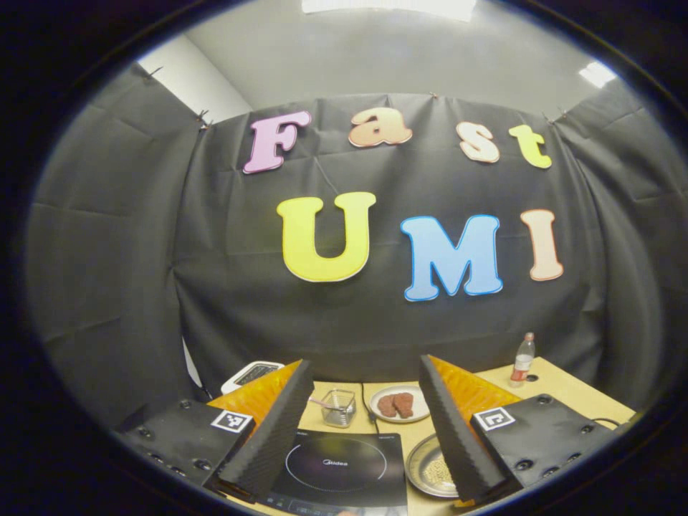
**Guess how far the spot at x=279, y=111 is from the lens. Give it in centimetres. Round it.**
98

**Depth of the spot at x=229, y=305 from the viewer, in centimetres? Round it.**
85

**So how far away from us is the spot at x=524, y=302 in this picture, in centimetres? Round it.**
69

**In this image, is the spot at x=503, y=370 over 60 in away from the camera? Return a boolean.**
False

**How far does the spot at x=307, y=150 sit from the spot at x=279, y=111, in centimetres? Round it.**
43

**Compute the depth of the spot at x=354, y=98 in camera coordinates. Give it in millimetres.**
938

